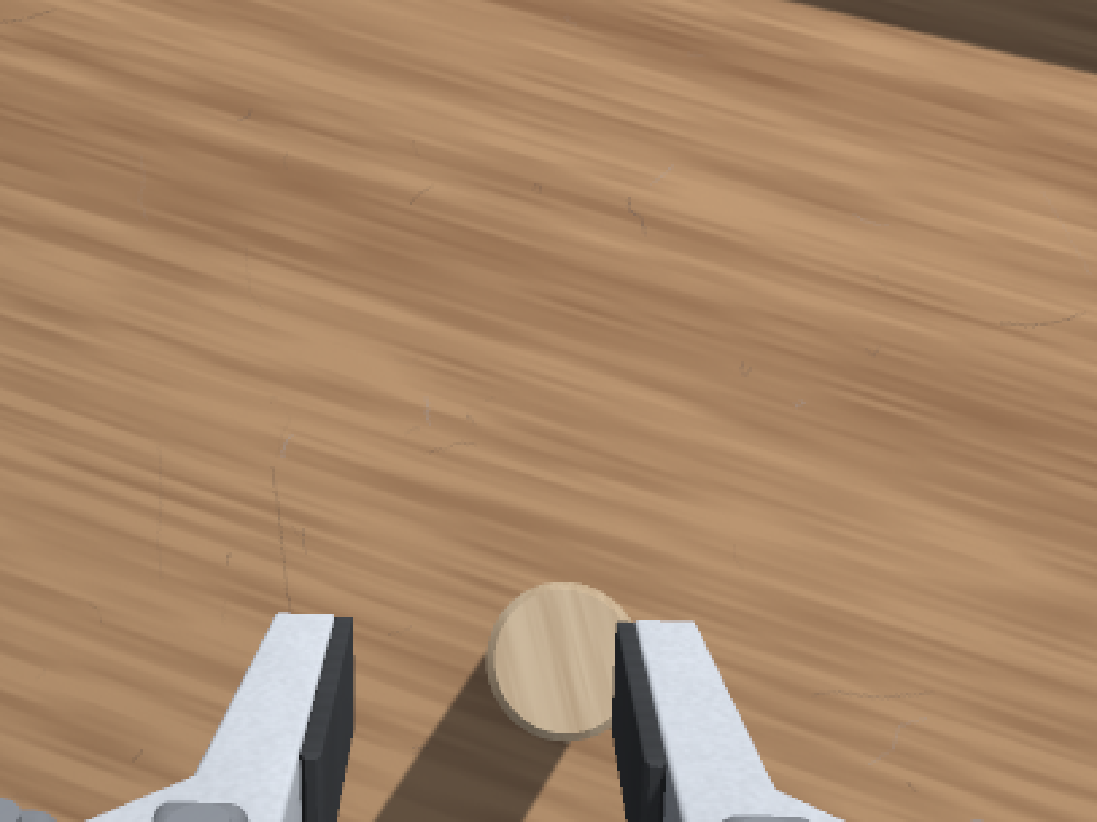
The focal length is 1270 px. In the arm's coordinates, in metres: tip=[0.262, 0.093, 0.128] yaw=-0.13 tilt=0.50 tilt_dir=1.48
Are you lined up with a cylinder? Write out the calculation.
Cylinder: at (556, 661)
Where the gripper would land: (491, 670)
Error right in the picture ≈ 0.009 m
Error up in the picture ≈ 0.001 m
Picture right, in the arm's axes = (cos(yaw), sin(yaw)) = (cos(-0.13), sin(-0.13)) = (0.992, -0.130)
Picture up, in the arm's axes = (-sin(yaw), cos(yaw)) = (0.130, 0.992)
Move = error right × picture right + error up × picture up = 0.009 × (0.992, -0.130) + 0.001 × (0.130, 0.992) = (0.009, 0.000) m
Goal = tip + move = (0.262, 0.093) + (0.009, 0.000) = (0.271, 0.093) m
Length of the move = √(0.009² + 0.000²) = 0.009 m
Lined up (within 0.02 m)? 0.009 < 0.02, so yes
